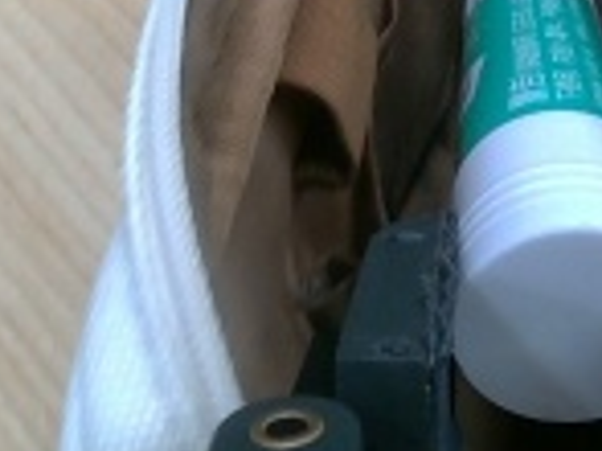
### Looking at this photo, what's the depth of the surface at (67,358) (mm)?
around 190 mm

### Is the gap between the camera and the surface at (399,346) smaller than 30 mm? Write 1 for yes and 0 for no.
0

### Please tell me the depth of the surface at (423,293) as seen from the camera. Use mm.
around 83 mm

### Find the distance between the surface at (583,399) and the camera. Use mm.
around 89 mm

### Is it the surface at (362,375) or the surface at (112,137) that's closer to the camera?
the surface at (362,375)

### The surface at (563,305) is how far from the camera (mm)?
around 86 mm

